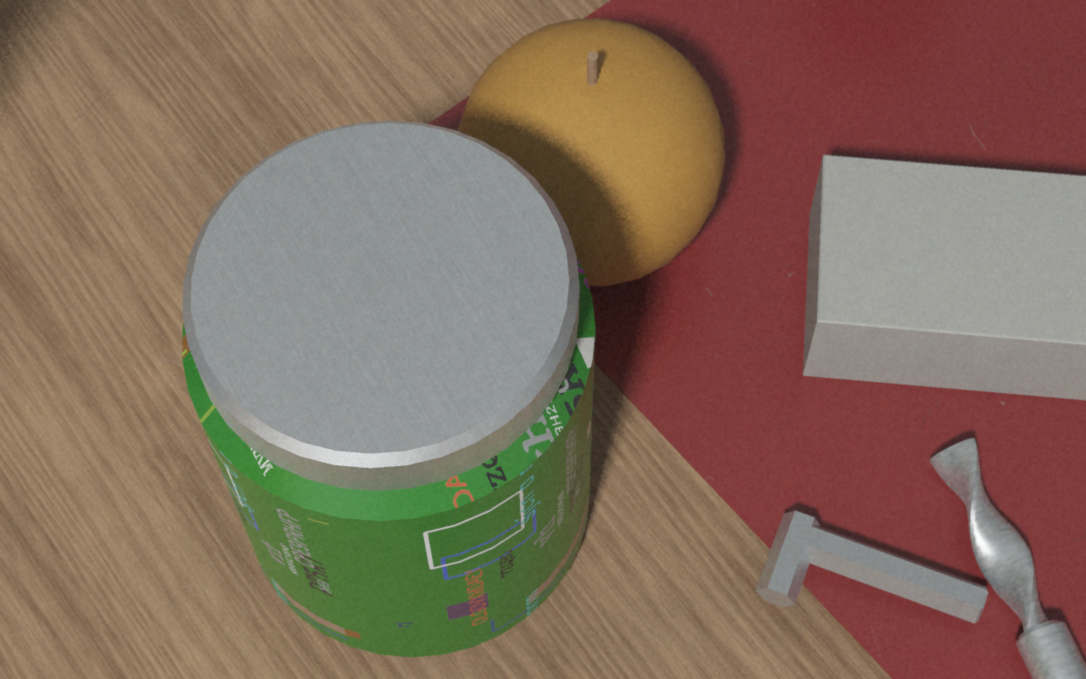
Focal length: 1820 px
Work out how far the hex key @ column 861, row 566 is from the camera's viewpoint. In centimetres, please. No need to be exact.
Approx. 44 cm.
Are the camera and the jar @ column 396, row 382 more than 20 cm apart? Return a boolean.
True
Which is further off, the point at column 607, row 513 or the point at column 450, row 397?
The point at column 607, row 513.
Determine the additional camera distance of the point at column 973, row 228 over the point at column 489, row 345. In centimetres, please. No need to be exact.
Approx. 11 cm.
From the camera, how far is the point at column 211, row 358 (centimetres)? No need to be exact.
Approx. 35 cm.
